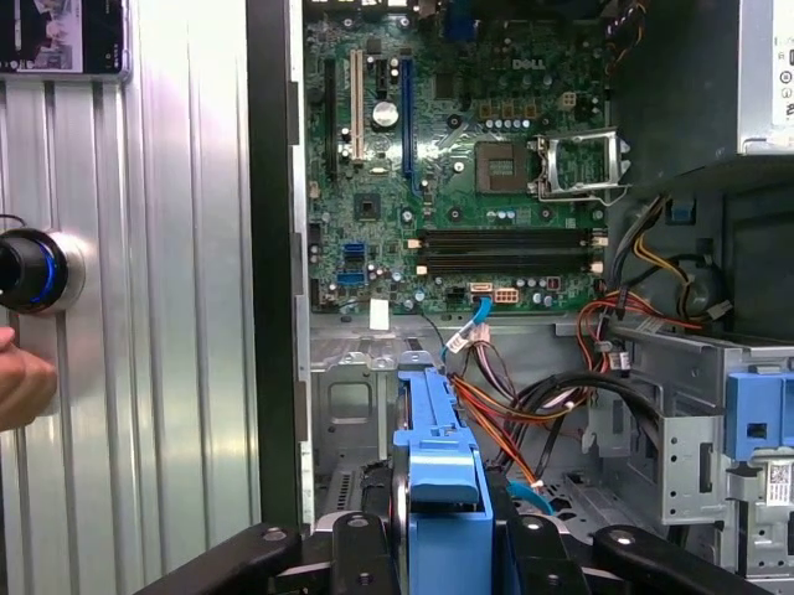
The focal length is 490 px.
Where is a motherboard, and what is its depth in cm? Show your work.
Location: (437, 211)
Edge pixels: (456, 40), (456, 311)
Apparent size = 311 - 40 = 271 px
Real size ≈ 22.0 cm
Distance = focal length · real size / apparent size = 490 · 22.0 / 271 = 39.8 cm
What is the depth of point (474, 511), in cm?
12.3
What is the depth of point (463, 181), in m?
0.40
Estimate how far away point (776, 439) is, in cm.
25.9
